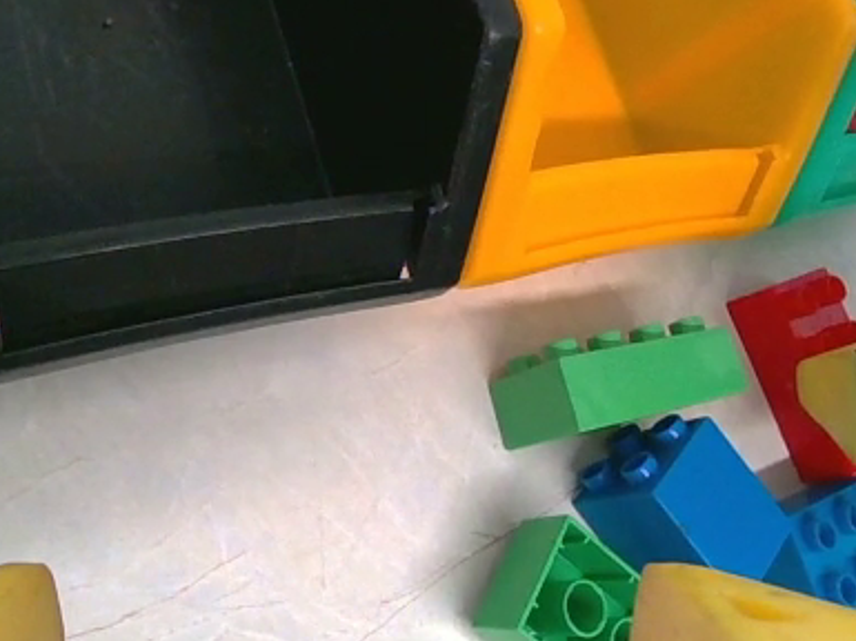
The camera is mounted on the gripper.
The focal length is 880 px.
> Does steering the gripper right carry it toward the long green brick located at (616, 375)?
Options: Yes | No
Yes
> In the picture, does the path from the long green brick located at (616, 375) to the blue brick located at (688, 492) go down or up?
Options: up | down
down
> From the camera's perspective, does the blue brick located at (688, 492) sit right or left of the hand?
Options: left | right
right
> would the gripper's fingertips end up short of the long green brick located at (616, 375) after going 30 centimetres forward?
Options: Yes | No
No
